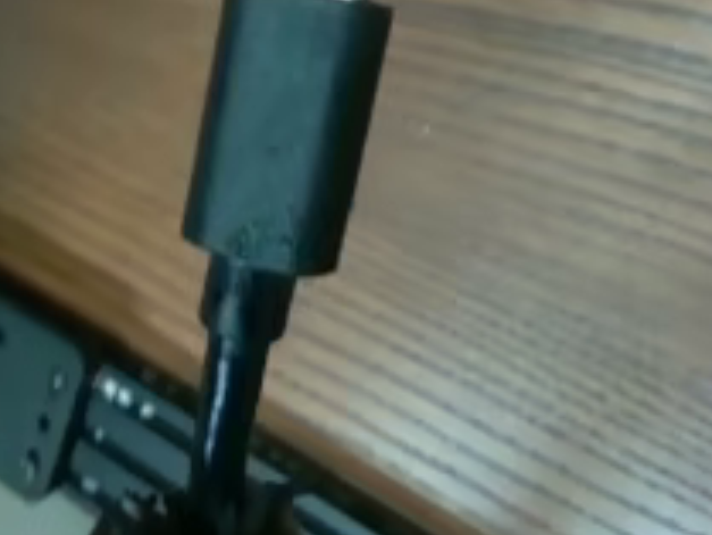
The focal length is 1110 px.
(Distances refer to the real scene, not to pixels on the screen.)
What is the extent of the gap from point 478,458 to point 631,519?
49mm

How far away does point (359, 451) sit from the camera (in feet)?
1.271

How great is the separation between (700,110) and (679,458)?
10.2cm

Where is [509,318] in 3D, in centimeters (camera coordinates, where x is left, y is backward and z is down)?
(-4.7, -35.7, 1.5)

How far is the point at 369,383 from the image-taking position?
0.381m

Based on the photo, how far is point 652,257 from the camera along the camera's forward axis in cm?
33.5

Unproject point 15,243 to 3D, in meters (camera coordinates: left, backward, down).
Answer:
(0.138, -0.438, -0.010)

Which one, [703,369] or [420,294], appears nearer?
[703,369]

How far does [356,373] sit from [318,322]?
21 millimetres

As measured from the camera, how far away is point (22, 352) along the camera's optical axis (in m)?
0.413

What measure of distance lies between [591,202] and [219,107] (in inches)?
10.23

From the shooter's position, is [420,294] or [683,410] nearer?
[683,410]

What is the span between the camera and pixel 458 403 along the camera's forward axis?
1.211 ft

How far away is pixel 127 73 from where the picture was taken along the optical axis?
0.400 metres

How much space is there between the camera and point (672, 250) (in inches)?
13.11

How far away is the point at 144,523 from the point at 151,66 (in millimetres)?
329

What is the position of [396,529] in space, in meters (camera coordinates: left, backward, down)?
(-0.012, -0.377, 0.085)

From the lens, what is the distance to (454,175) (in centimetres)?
35.5

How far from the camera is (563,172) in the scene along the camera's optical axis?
34.1cm

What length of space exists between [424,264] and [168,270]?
0.101 metres
